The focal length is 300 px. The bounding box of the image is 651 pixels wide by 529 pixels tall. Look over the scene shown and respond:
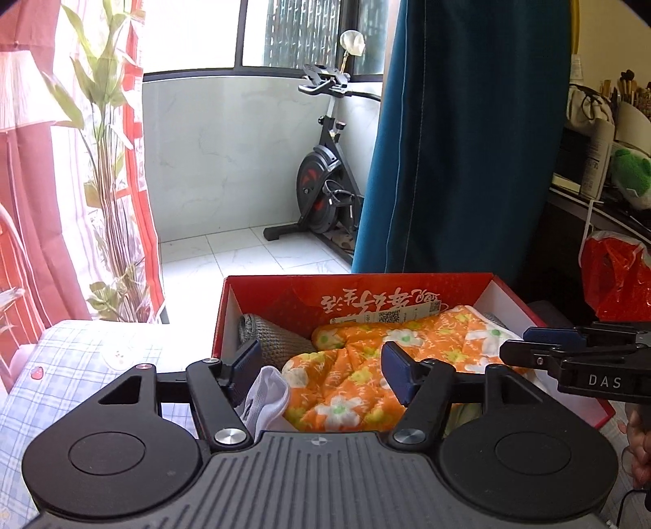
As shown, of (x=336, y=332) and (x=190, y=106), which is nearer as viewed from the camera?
(x=336, y=332)

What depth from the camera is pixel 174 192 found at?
1.616 metres

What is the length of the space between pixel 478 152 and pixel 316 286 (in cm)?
28.8

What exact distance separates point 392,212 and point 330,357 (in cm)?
23.5

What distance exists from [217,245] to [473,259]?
154.6 cm

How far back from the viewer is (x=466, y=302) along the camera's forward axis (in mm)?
338

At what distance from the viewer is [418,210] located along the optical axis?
39.0cm

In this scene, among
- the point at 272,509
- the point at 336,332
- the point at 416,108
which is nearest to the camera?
the point at 272,509

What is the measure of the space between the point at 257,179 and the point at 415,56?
165.7 centimetres

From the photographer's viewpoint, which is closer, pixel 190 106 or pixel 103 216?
pixel 103 216

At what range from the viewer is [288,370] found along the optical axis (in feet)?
0.718

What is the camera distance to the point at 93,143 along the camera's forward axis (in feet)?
1.448

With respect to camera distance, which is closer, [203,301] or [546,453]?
[546,453]

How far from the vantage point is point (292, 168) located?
187.9 centimetres

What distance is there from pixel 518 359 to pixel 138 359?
0.406m

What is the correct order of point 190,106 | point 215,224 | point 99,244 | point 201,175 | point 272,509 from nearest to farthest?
point 272,509
point 99,244
point 190,106
point 201,175
point 215,224

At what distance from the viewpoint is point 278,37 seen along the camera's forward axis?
4.968ft

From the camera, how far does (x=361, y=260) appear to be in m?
0.491

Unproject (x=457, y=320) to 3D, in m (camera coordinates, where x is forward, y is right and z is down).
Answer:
(0.277, 0.135, 0.045)

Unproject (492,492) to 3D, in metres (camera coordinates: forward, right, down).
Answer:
(0.038, 0.031, 0.040)

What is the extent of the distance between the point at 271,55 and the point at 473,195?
1828 mm

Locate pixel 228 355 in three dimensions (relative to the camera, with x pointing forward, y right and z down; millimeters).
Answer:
(217, -69, 60)

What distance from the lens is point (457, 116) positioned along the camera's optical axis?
325 mm
